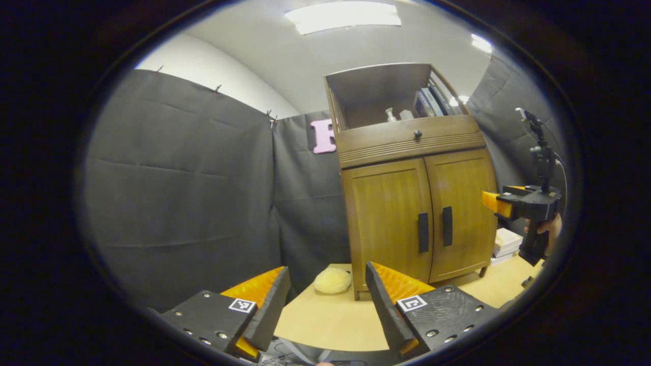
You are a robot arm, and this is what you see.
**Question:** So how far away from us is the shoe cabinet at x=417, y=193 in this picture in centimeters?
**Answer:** 43.5 centimeters

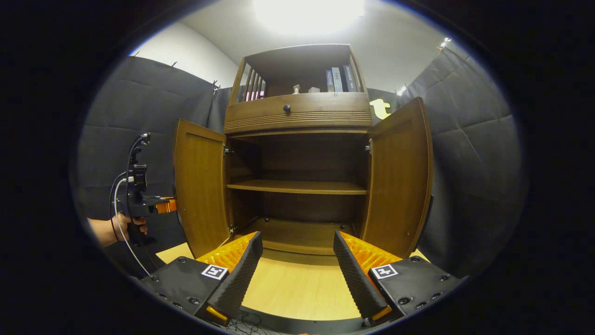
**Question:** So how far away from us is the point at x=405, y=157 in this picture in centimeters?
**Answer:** 22.6 centimeters

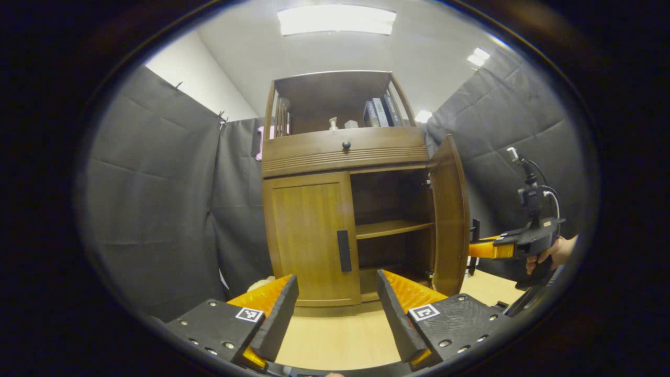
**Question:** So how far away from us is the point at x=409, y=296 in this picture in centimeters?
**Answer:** 8.8 centimeters

